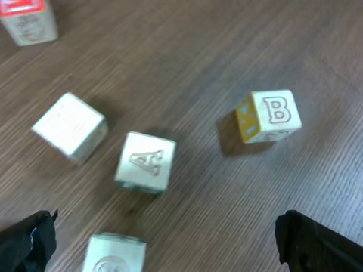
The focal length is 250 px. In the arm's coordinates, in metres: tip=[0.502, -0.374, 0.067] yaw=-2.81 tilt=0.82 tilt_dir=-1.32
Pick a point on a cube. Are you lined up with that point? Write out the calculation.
Cube: pixel (146, 160)
Going straight down, the gripper lands at: (157, 225)
Gap right in the picture ≈ -0.009 m
Gap up in the picture ≈ 0.036 m
Picture right, in the arm's axes = (cos(yaw), sin(yaw)) = (cos(-2.81), sin(-2.81)) = (-0.946, -0.326)
Picture up, in the arm's axes = (-sin(yaw), cos(yaw)) = (0.326, -0.946)
Move = gap right * picture right + gap up * picture up = -0.009 * (-0.946, -0.326) + 0.036 * (0.326, -0.946) = (0.020, -0.031) m
New position = tip + move = (0.502, -0.374) + (0.020, -0.031) = (0.522, -0.405) m
Length of the move = sqrt(0.020^2 + (-0.031)^2) = 0.037 m
Lined up (within 0.02 m)? 0.037 >= 0.02, so no
